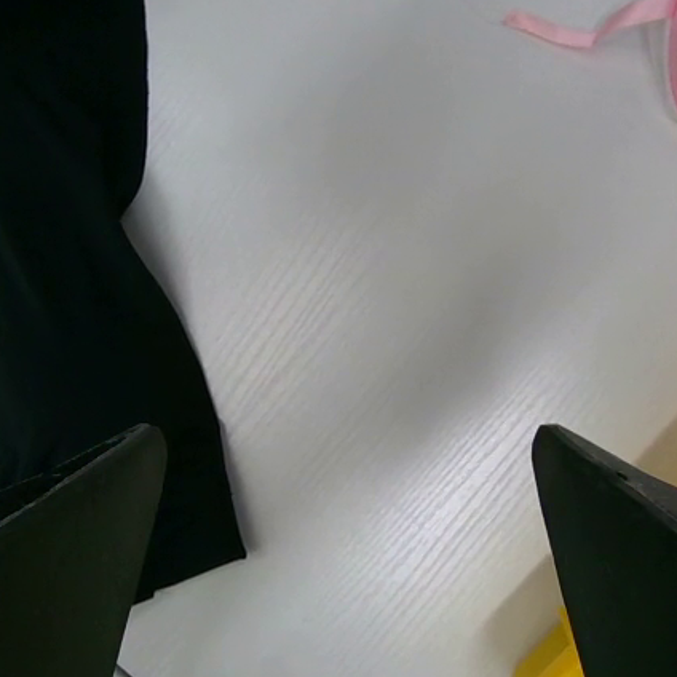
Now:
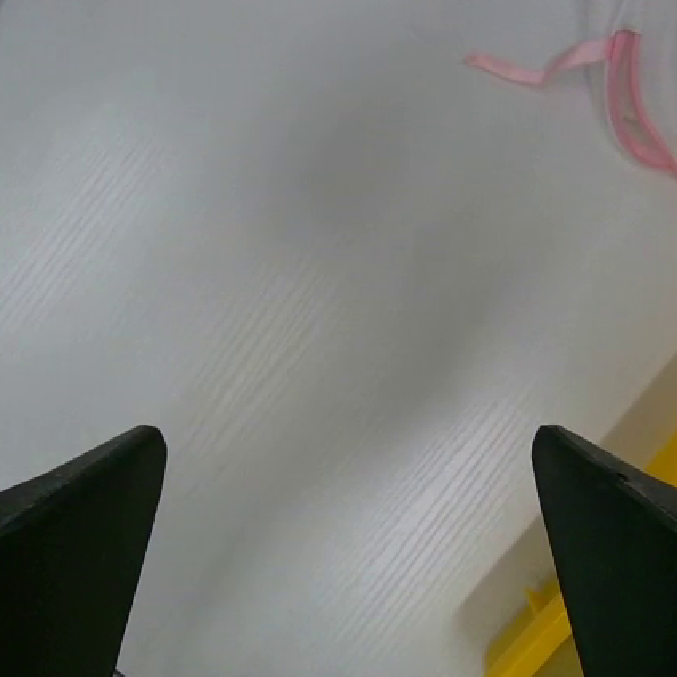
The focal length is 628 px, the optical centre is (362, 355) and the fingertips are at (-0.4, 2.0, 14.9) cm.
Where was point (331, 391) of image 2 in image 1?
[353, 385]
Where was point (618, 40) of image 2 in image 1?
out of view
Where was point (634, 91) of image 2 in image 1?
out of view
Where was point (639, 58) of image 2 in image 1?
out of view
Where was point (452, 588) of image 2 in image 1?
[479, 601]
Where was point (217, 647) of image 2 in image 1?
[231, 651]
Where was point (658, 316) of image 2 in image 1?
out of view
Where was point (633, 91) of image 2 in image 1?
out of view
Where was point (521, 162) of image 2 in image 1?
[566, 136]
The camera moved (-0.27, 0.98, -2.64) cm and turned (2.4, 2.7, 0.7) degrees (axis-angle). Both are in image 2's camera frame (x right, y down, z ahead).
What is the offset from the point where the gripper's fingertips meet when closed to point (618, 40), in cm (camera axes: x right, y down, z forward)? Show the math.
In image 1: out of view, so can't triangulate
Depth ≈ 28.8 cm
Right of the camera ≈ 11.9 cm
Down from the camera ≈ -14.6 cm
From the fingertips = (right, down, depth) - fingertips = (11.9, -14.6, 28.8) - (-0.4, 2.0, 14.9) = (12.3, -16.6, 13.9) cm
Is that point where the fingertips would close? no
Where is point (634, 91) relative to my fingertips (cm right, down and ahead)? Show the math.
In image 1: out of view, so can't triangulate
Depth ≈ 28.9 cm
Right of the camera ≈ 12.7 cm
Down from the camera ≈ -12.3 cm
From the fingertips = (right, down, depth) - fingertips = (12.7, -12.3, 28.9) - (-0.4, 2.0, 14.9) = (13.1, -14.3, 14.0) cm
Is that point where the fingertips would close? no
